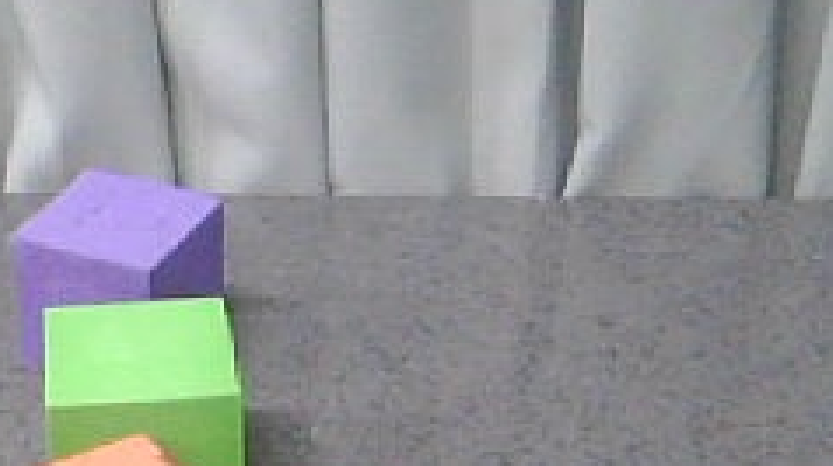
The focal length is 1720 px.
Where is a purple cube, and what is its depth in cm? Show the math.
Location: (113, 240)
Endpoints: (18, 287), (219, 204)
Size in pixels = √((219 − 18)² + (287 − 204)²) = 217 px
True size ≈ 8.0 cm
Distance from the camera = focal length × true size ÷ size in pixels = 1720 × 8.0 ÷ 217 = 63.4 cm
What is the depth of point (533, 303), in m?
0.691
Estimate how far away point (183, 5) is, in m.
0.742
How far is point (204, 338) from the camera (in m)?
0.561
